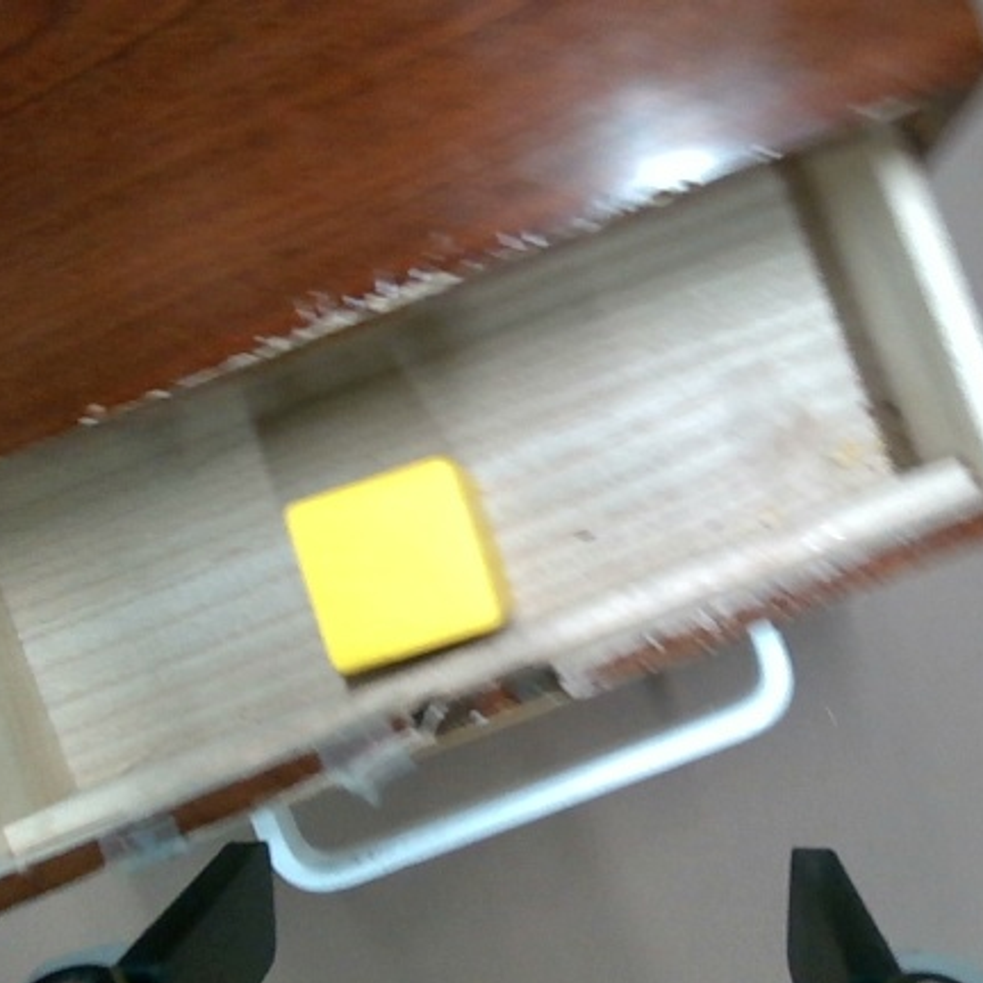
To push the handle toward the block near (x=392, y=563), which side of the handle does my hand go on, left or right, from the camera's view? Right
Which side edge of the image is the tray near (x=663, y=433) close to, right or left? Right
If the block near (x=392, y=563) were mistakenly moved to exactly where the handle is, would it shift to the right or left? Right
For a grab at the centre of this view, which way should the robot correct to get the tray near (x=663, y=433), right or left? Right
